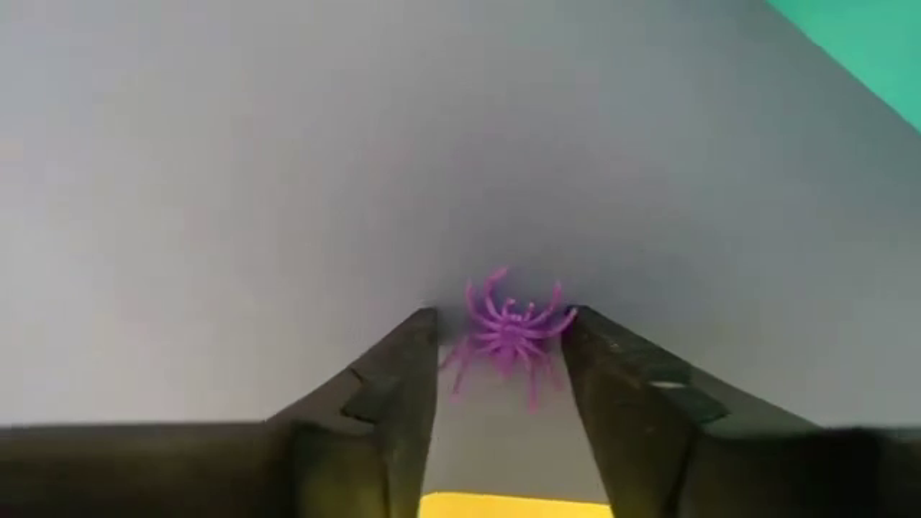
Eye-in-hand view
What's the distance from the claw tips to the purple spider near (x=510, y=337)? -> 1.4 centimeters
